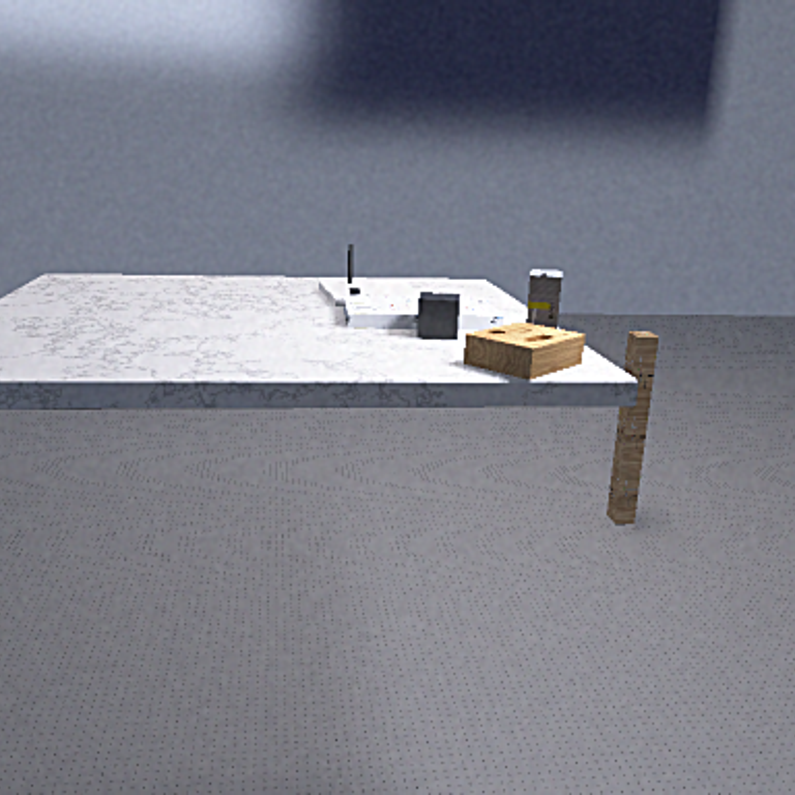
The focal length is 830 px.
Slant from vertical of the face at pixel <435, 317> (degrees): 0
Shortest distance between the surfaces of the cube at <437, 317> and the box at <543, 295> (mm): 83
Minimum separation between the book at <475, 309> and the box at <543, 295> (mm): 58
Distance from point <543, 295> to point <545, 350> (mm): 131
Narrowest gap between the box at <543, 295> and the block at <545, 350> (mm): 11
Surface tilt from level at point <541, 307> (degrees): 90
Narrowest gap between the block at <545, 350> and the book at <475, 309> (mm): 111
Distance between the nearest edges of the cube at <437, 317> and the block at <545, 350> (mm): 77
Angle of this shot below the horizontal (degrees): 17
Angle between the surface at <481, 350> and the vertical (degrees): 1
